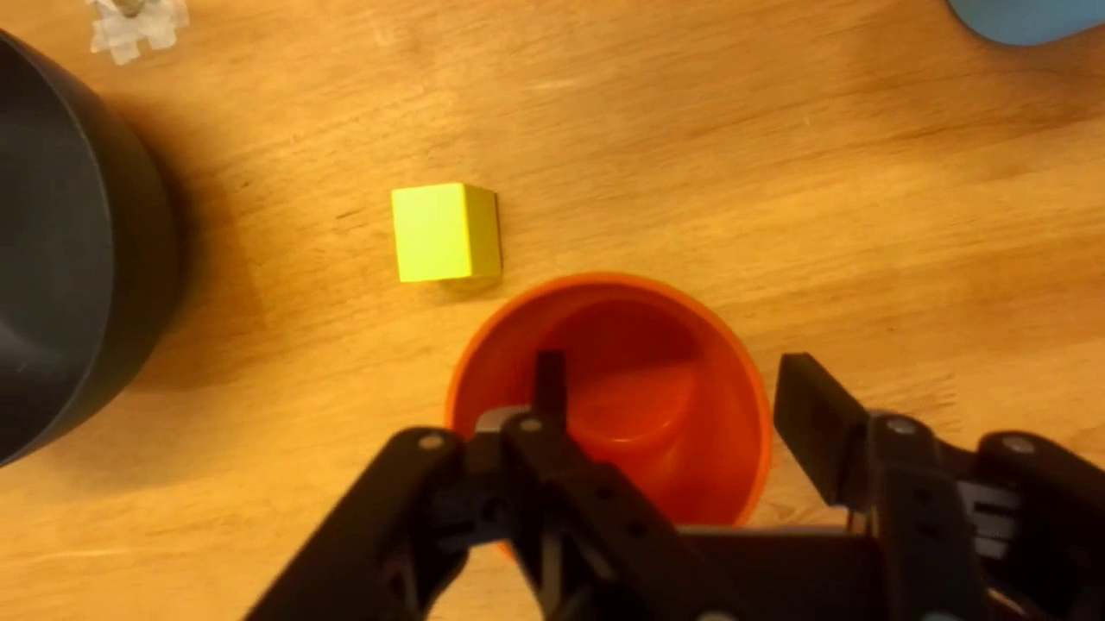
To fit around the yellow block, the fingers should spread 4 centimetres.
